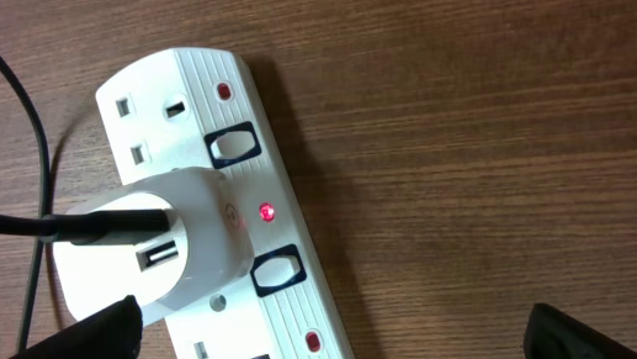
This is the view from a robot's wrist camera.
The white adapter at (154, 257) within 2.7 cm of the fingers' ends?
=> no
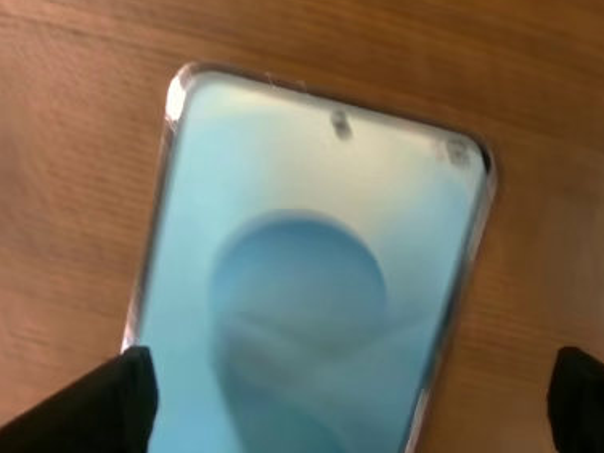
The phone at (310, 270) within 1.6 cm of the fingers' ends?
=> no
